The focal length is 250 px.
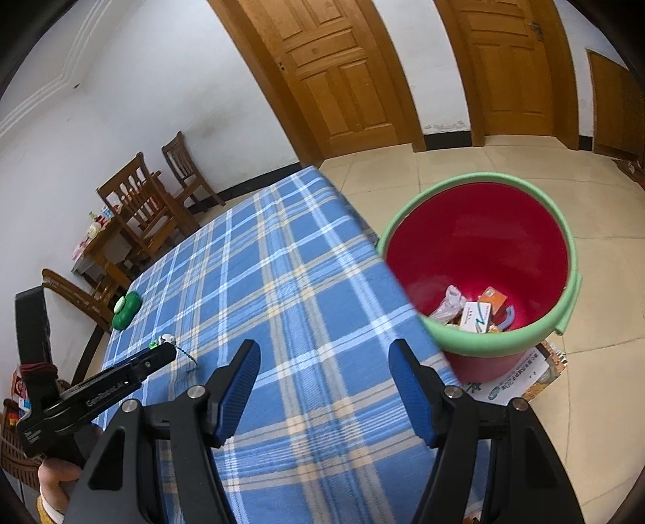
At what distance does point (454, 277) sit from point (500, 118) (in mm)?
1791

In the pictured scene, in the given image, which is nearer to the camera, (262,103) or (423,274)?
(423,274)

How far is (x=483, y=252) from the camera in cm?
35.6

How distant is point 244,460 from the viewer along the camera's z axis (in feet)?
0.48

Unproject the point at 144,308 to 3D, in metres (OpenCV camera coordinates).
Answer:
(-0.349, 0.057, 0.391)

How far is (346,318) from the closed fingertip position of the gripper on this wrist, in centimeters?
7.3

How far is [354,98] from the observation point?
4.885ft

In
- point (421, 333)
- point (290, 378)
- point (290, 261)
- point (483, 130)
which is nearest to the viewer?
point (421, 333)

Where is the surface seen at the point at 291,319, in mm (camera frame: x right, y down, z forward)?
(-29, 36, 224)

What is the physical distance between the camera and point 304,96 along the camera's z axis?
5.100 feet

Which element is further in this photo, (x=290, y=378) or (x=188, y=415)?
(x=290, y=378)

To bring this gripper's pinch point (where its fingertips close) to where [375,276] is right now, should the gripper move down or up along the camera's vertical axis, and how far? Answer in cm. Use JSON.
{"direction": "up", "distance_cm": 4.0}

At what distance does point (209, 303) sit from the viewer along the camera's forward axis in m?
0.30

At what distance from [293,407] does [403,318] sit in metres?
0.11

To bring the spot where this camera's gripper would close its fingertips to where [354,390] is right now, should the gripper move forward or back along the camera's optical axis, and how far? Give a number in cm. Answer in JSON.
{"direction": "forward", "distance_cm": 2.8}

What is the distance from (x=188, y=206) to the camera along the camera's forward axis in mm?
2482

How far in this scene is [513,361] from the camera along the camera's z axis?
0.992ft

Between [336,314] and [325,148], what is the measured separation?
204.9cm

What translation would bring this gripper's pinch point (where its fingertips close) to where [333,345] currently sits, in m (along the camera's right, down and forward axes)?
(0.007, 0.014, 0.059)

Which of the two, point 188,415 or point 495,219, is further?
point 495,219

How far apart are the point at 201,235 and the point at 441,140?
165.1 cm

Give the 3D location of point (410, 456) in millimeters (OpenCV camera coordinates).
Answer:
(52, 105, 113)

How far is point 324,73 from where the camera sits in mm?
1369

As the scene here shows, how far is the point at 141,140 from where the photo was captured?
1.83 meters

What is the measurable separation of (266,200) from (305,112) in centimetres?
173.3

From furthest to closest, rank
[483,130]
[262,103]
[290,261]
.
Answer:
[262,103] → [483,130] → [290,261]

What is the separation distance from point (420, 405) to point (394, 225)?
26.7 cm
